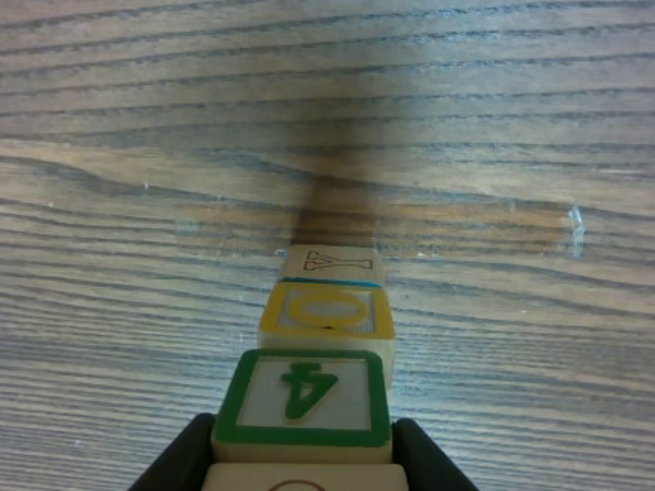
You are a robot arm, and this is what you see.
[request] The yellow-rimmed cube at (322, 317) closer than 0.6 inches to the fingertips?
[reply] No.
